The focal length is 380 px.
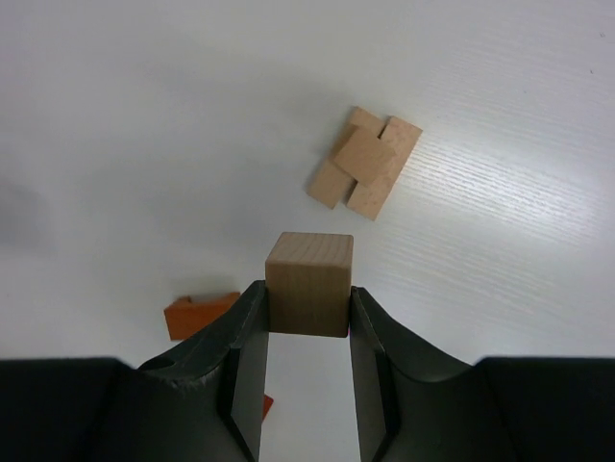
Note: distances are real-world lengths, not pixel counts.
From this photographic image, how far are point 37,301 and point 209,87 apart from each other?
0.275 meters

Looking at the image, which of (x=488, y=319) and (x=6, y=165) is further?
(x=6, y=165)

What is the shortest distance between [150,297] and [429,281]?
0.819ft

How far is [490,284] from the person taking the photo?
0.297 m

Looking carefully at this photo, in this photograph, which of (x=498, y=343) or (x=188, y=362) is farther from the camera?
(x=498, y=343)

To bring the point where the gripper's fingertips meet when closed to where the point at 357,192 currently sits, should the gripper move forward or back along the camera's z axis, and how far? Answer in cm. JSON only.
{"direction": "forward", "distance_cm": 13.7}

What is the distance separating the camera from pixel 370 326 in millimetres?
96

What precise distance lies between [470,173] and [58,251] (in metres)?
0.372

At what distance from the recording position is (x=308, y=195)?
304 mm

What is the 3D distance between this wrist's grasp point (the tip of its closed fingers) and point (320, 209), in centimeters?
16.3

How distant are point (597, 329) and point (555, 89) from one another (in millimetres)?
185

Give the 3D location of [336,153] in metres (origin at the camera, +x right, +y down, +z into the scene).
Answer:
(0.017, -0.061, 0.283)

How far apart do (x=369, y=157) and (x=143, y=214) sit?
0.206 meters

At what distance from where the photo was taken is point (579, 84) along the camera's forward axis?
0.257m

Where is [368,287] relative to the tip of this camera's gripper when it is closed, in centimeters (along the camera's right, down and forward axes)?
(4.8, 2.1, 16.5)

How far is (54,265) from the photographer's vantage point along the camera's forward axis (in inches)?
14.12

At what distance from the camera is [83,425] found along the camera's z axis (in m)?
0.034

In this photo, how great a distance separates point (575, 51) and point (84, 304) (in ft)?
1.499

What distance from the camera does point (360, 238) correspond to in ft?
1.003

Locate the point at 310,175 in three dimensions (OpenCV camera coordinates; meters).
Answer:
(-0.003, -0.048, 0.301)

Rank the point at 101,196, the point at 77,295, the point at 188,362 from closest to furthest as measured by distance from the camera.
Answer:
the point at 188,362, the point at 101,196, the point at 77,295

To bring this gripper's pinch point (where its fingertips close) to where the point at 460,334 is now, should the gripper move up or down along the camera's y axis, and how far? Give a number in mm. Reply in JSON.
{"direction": "down", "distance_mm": 60}

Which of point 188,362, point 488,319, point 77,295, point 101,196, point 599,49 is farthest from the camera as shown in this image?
point 77,295

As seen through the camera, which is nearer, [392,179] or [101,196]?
[392,179]

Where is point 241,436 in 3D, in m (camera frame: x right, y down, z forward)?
(-0.017, 0.046, 0.086)

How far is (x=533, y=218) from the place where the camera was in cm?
28.1

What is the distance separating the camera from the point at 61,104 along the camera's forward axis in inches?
12.63
